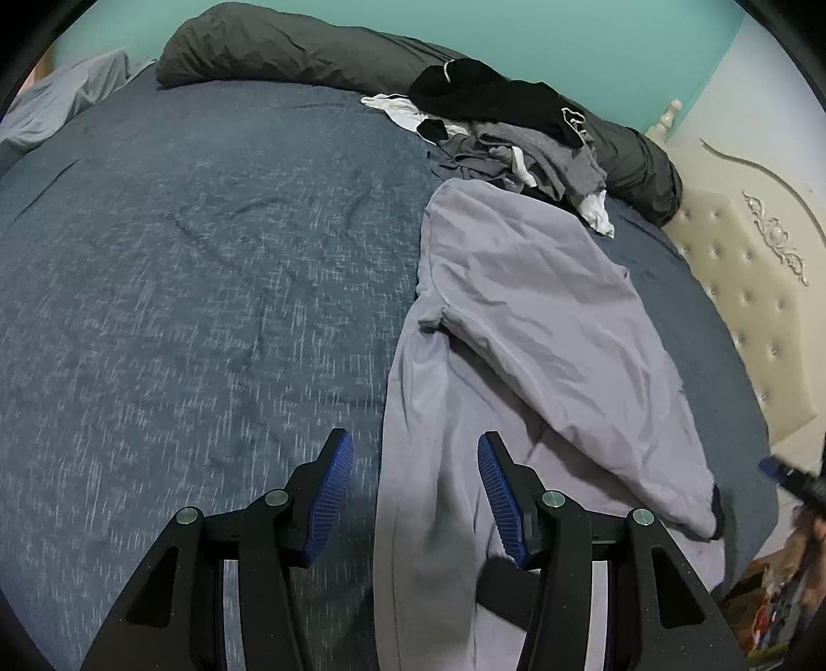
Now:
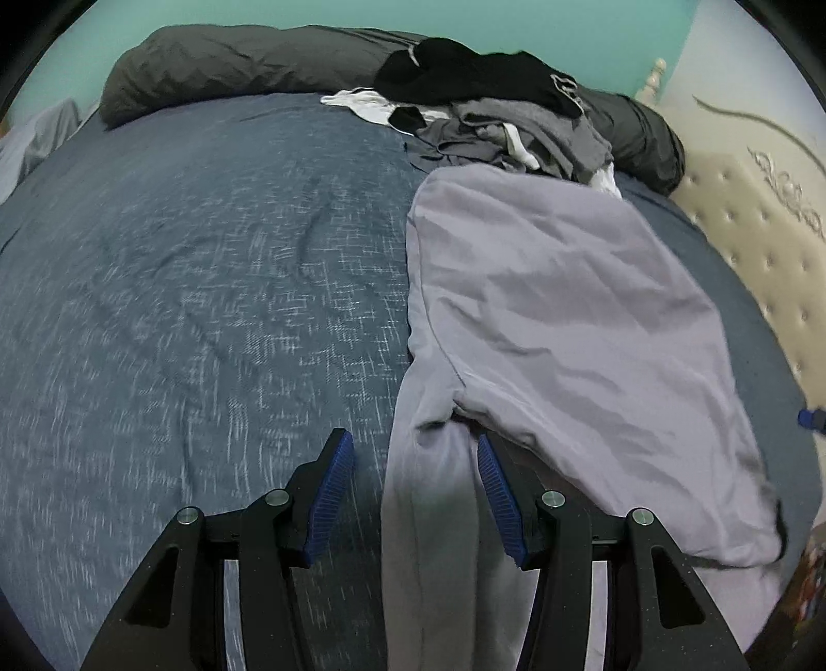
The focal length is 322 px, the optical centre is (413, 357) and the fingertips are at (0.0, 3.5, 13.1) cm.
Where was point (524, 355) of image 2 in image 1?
[490, 304]
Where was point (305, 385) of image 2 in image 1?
[347, 302]
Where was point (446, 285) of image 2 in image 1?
[446, 256]
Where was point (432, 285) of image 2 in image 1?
[436, 255]
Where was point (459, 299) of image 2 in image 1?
[453, 265]
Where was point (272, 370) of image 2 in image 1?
[325, 290]
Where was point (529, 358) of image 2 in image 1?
[493, 306]
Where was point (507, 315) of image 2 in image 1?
[482, 279]
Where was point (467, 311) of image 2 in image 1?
[457, 273]
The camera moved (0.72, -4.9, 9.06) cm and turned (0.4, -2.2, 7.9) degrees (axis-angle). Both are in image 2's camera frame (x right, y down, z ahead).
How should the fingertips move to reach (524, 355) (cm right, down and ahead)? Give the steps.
Match in image 1: (490, 304)
Lens distortion: small
With the camera's turn undone = (490, 304) rotated by (-0.4, 2.2, -7.9) degrees = (495, 295)
Disparity in y = 295 − 355 = -60 px
Pixels from centre = 295 − 357 = -62 px
Depth = (focal length × move down − pixels from centre × move ahead) / disparity = (322 × (-4.9) − (-62) × 9.06) / (-60) = (-1577.8 − (-561.72)) / (-60) = -1016.08 / (-60) = 16.9 cm
Right of the camera ≈ 6.1 cm
Down from the camera ≈ -0.1 cm
From the fingertips = (right, down, depth) − fingertips = (6.1, -0.1, 16.9) − (0.0, 3.5, 13.1) = (6.1, -3.6, 3.8) cm
Between the fingers? no
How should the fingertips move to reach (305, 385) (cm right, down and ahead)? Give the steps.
Match in image 1: (347, 302)
Lens distortion: small
With the camera's turn undone = (347, 302) rotated by (-0.4, 2.2, -7.9) degrees = (353, 313)
Disparity in y = 313 − 385 = -72 px
Pixels from centre = 313 − 357 = -44 px
Depth = (focal length × move down − pixels from centre × move ahead) / disparity = (322 × (-4.9) − (-44) × 9.06) / (-72) = (-1577.8 − (-398.64)) / (-72) = -1179.16 / (-72) = 16.4 cm
Right of the camera ≈ -5.8 cm
Down from the camera ≈ 1.5 cm
From the fingertips = (right, down, depth) − fingertips = (-5.8, 1.5, 16.4) − (0.0, 3.5, 13.1) = (-5.8, -2.0, 3.3) cm
Between the fingers? no
